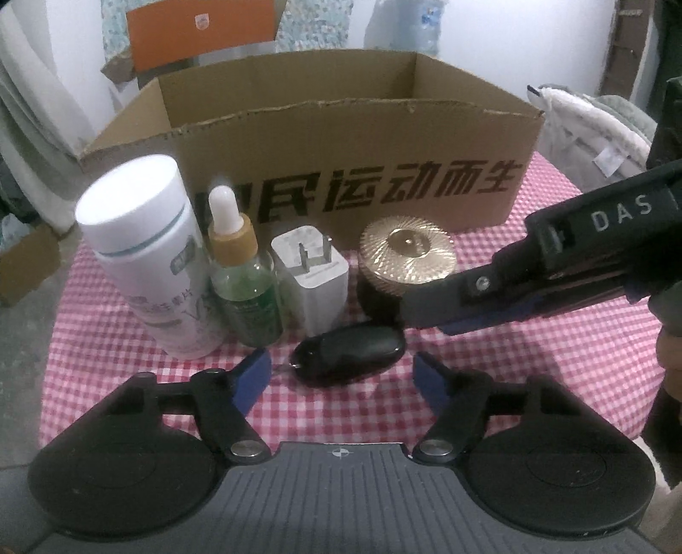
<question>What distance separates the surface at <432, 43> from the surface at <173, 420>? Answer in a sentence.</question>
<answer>It's about 174.9 cm.</answer>
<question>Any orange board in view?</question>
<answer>Yes.</answer>
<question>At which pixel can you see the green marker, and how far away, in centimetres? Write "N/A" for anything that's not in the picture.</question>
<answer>N/A</answer>
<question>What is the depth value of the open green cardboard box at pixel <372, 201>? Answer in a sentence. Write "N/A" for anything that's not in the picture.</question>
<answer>N/A</answer>
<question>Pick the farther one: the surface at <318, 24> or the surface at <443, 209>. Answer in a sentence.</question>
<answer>That would be the surface at <318, 24>.</answer>
